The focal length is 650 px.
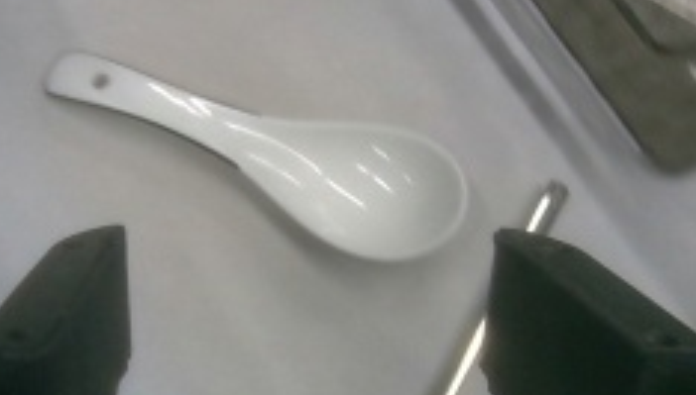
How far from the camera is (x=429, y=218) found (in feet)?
0.63

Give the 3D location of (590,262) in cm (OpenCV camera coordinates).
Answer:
(3.2, 0.9, 9.4)

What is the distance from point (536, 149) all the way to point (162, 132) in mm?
124

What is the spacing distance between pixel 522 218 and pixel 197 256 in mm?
105

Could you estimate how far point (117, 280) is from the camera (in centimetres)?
9.3

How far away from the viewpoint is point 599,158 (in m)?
0.23

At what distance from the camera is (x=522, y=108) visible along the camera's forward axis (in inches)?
9.10

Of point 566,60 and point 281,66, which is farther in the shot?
point 566,60

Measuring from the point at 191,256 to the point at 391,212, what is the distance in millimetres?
61

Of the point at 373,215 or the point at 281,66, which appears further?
the point at 281,66

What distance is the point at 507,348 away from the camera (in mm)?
99

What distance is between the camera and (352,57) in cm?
22.3

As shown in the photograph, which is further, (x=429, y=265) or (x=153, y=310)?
(x=429, y=265)

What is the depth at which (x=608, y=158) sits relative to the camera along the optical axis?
0.763 ft

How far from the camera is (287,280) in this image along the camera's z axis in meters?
0.20

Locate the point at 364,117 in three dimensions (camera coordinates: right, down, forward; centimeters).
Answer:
(0.5, -2.6, 21.8)
